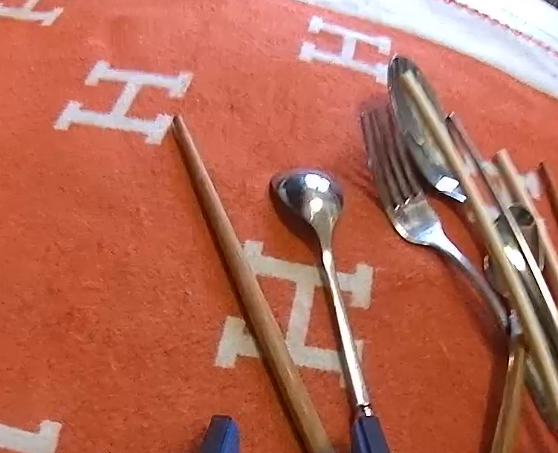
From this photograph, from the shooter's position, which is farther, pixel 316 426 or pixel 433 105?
pixel 433 105

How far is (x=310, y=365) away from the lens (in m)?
0.160

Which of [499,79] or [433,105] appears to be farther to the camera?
[499,79]

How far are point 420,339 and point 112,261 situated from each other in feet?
0.406

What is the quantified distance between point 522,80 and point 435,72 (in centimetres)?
8.7

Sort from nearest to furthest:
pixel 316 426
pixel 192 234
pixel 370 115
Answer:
pixel 316 426
pixel 192 234
pixel 370 115

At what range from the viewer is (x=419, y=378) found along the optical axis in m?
0.165

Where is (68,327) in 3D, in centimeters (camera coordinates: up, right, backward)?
(-3.3, -7.5, -14.9)

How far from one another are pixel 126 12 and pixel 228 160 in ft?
0.430

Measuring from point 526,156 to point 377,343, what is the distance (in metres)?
0.166

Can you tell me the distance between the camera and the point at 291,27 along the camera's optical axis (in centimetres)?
26.3

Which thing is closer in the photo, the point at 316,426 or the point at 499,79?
the point at 316,426

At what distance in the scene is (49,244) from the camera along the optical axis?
0.537ft

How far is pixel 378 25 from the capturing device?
28.5 centimetres

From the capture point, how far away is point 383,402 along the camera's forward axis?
0.157 meters

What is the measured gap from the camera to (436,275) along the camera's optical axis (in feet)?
0.625

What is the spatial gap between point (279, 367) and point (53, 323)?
83 millimetres

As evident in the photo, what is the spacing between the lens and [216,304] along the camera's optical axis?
0.165 m

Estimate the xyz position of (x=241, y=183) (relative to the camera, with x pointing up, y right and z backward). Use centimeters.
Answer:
(1.8, -1.6, -19.4)

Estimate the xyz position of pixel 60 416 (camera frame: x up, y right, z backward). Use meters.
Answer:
(-0.061, -0.075, -0.133)

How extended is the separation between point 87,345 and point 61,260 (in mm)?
36

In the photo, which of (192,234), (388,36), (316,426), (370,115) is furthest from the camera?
(388,36)

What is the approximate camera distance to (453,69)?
279 millimetres
